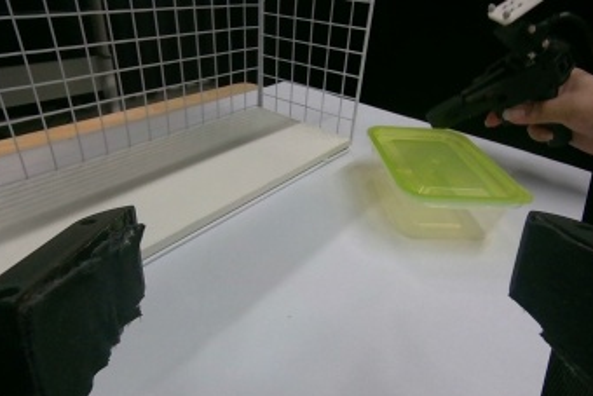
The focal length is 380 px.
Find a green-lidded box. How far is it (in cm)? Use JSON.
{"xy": [447, 187], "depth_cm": 31.5}
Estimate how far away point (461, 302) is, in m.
0.271
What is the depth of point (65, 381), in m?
0.064
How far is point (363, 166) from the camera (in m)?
0.443
